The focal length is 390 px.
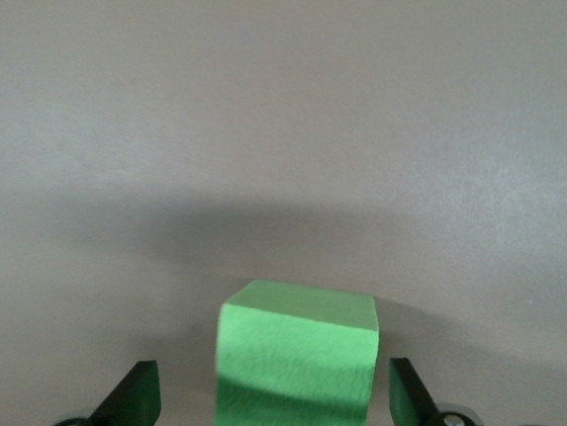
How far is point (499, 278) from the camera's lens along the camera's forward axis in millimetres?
181

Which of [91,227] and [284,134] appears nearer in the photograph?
[284,134]

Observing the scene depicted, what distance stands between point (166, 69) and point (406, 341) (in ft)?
0.623

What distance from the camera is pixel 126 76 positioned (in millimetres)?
220

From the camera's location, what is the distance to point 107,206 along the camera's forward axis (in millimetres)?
222

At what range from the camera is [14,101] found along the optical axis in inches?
9.20

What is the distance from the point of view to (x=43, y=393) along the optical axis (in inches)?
9.01

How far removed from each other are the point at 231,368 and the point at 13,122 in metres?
0.197

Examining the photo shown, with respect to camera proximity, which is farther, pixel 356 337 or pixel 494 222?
pixel 494 222

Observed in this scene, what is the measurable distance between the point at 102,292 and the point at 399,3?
21.9cm

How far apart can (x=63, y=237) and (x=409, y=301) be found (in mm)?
194

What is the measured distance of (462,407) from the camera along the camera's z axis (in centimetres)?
18.2

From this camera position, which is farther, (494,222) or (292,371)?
(494,222)

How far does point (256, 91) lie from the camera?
20.5 centimetres

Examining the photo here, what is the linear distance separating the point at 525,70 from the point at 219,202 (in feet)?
0.532

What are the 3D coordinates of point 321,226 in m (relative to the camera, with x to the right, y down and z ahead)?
(0.020, 0.007, 0.198)

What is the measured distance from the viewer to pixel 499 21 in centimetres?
18.1

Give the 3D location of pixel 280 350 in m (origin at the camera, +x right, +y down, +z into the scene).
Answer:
(-0.001, 0.051, 0.143)

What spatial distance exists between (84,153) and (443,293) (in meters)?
0.207

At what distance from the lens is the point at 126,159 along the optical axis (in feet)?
0.720

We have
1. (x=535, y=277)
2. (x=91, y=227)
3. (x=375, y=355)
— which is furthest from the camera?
(x=91, y=227)

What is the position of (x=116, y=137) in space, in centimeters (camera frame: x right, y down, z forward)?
(-9.2, -4.2, 22.1)

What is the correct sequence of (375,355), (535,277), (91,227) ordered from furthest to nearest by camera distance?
(91,227) > (535,277) > (375,355)
